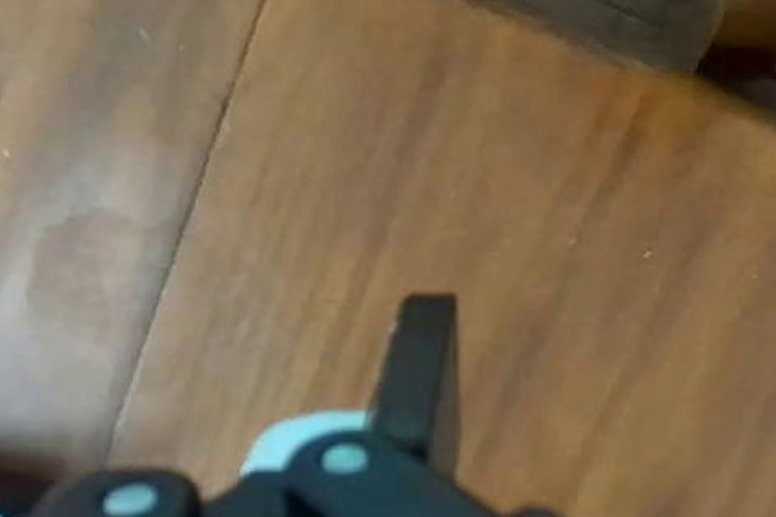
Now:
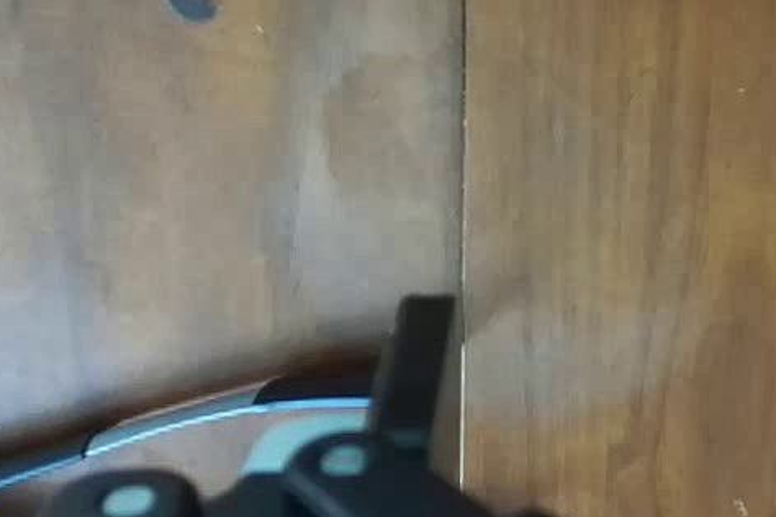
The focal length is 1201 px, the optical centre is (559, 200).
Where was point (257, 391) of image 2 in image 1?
out of view
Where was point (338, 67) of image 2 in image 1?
[66, 209]
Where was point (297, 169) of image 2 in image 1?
out of view
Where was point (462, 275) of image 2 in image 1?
[116, 424]
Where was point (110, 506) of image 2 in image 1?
on the gripper
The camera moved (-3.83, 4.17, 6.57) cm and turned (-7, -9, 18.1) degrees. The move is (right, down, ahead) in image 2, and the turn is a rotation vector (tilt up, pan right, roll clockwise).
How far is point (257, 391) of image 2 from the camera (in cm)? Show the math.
In image 1: out of view, so can't triangulate
Estimated depth ≈ 48.8 cm
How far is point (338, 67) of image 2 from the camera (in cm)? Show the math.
In image 1: (66, 209)
Lens distortion: small
Corrected for the turn = (66, 209) rotated by (7, 9, -18.1) degrees = (275, 184)
Disparity in y = 184 − 67 = 117 px
Pixels from centre = 184 − 200 = -16 px
Depth = (focal length × move down − pixels from centre × move ahead) / disparity = (1201 × 4.17 − (-16) × 6.57) / 117 = (5008.17 − (-105.12)) / 117 = 5113.29 / 117 = 43.7 cm
